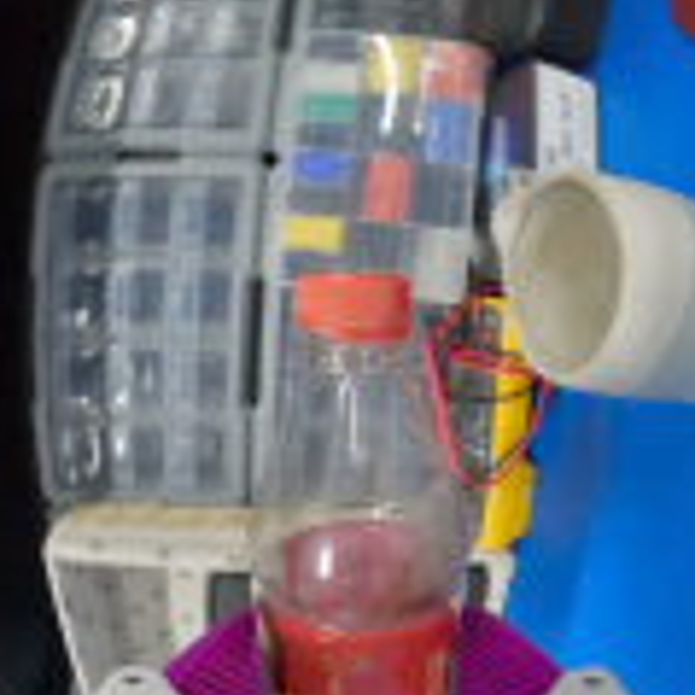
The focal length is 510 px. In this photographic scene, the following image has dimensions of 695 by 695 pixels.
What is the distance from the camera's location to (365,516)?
9.2cm

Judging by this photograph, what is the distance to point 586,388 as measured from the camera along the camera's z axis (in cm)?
15.2

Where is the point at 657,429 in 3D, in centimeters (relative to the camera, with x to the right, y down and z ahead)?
(16.2, 3.9, 22.9)

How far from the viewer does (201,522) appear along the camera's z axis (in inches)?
13.89

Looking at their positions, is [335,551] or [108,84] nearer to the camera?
[335,551]

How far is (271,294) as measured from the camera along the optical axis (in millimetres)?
379

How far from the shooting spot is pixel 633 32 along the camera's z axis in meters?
0.229

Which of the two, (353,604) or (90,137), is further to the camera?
(90,137)

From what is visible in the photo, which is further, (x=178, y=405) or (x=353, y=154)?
(x=178, y=405)

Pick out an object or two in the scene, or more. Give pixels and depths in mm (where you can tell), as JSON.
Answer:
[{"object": "white cup", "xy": [639, 294], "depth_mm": 122}, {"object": "clear plastic drawer cabinet", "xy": [201, 242]}]

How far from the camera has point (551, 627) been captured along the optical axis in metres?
0.288

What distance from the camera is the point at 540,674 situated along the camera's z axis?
0.083 metres

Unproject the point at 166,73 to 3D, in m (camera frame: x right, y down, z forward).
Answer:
(-0.141, -0.218, 0.339)

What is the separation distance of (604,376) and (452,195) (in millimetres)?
219

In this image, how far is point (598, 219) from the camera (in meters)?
0.166

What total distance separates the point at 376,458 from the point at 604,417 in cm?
23.1

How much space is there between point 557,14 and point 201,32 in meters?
0.265

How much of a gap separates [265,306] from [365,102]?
0.167 meters
